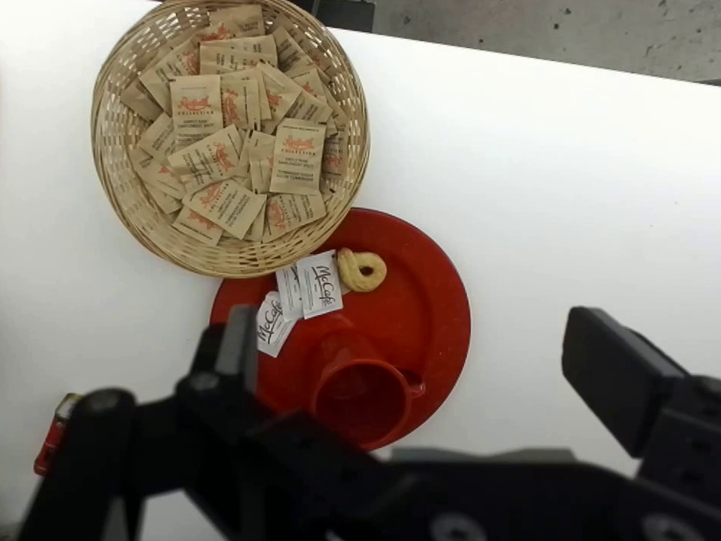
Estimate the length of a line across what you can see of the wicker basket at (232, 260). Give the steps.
True size ≈ 20.4 cm
Edge pixels: (92, 135), (368, 135)
Size in the image = 368 - 92 = 276 px
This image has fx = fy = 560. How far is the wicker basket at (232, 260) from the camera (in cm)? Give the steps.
Depth = focal length · true size / size in the image = 560 · 20.4 / 276 = 41.4 cm
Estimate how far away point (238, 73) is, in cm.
42.0
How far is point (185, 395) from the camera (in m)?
0.112
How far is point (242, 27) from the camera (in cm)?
41.1
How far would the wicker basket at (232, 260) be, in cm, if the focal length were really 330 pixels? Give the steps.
Depth = focal length · true size / size in the image = 330 · 20.4 / 276 = 24.4 cm
